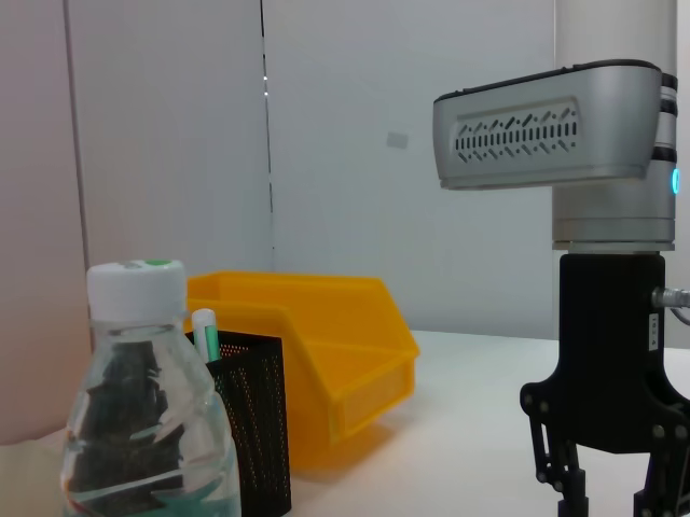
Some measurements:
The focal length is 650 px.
Identify the one closer to the camera: the pen holder located at (x=253, y=420) or pixel (x=467, y=303).
a: the pen holder located at (x=253, y=420)
b: pixel (x=467, y=303)
a

Estimate the extra distance from the camera to pixel (x=442, y=28) compared with pixel (x=108, y=466).
a: 265.9 cm
b: 131.0 cm
c: 539.7 cm
d: 64.6 cm
d

Please report the distance between the lens and pixel (x=508, y=252).
a: 61.4 cm
b: 86.2 cm
b

In this picture, how far from the camera is pixel (x=369, y=112)?
a: 180.3 cm
b: 90.2 cm
b

In terms of depth, which comes first from the camera: pixel (x=543, y=245) or pixel (x=611, y=214)?
a: pixel (x=611, y=214)
b: pixel (x=543, y=245)
a

